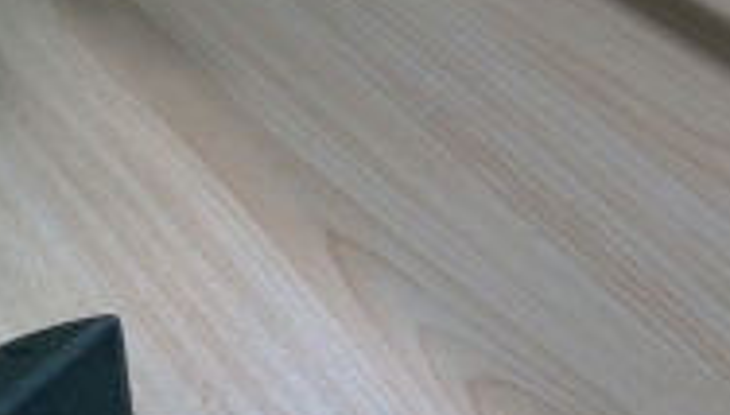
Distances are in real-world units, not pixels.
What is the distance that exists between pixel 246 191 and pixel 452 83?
79 millimetres

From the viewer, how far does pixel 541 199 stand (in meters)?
0.204

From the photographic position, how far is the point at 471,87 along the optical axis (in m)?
0.241

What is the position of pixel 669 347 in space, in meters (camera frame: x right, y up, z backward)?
(0.064, -0.029, -0.170)

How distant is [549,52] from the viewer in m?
0.268

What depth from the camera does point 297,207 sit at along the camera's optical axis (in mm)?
186

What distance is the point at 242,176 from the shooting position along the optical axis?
19.2cm

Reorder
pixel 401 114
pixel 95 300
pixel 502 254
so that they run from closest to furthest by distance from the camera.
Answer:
1. pixel 95 300
2. pixel 502 254
3. pixel 401 114

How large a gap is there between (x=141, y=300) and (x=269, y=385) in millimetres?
30

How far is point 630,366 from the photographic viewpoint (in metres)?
0.164

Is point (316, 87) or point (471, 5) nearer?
point (316, 87)

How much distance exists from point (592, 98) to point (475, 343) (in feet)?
0.373

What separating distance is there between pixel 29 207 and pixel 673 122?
6.91 inches

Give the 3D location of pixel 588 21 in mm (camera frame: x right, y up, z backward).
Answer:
(78, 64, -291)

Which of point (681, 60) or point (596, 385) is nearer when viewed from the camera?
point (596, 385)

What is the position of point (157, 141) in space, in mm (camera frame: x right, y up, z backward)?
(-45, 14, -197)

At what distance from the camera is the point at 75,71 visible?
213 mm

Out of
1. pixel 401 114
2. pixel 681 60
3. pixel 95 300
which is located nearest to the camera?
pixel 95 300

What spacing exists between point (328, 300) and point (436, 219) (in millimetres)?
38

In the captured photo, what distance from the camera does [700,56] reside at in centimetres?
28.8

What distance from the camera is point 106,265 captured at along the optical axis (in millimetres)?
165

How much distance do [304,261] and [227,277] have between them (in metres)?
0.016

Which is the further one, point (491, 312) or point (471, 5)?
point (471, 5)
